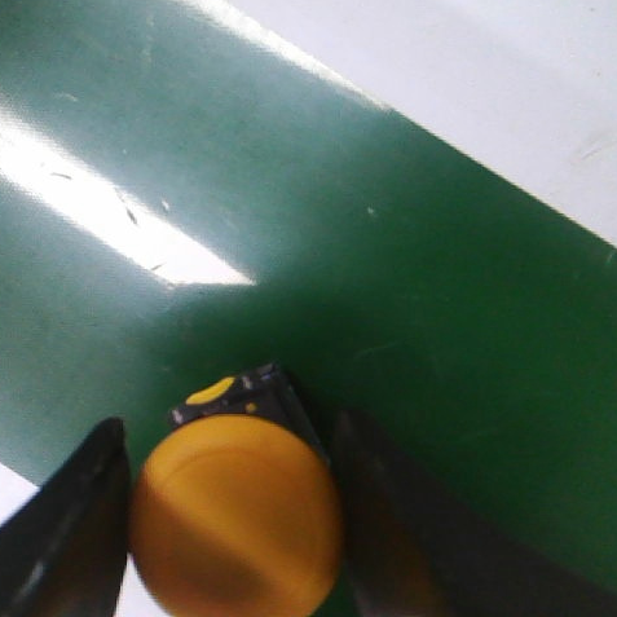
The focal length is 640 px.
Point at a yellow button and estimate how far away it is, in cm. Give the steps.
Pixel: (236, 520)
Edge pixels: (129, 516), (340, 516)
Apparent size = 340 - 129 = 211 px
Physical size: about 3.3 cm
Depth = focal length * physical size / apparent size = 640 * 3.3 / 211 = 10.0 cm
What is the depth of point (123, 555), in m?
0.101
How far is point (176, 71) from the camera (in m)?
0.188
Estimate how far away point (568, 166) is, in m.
0.255
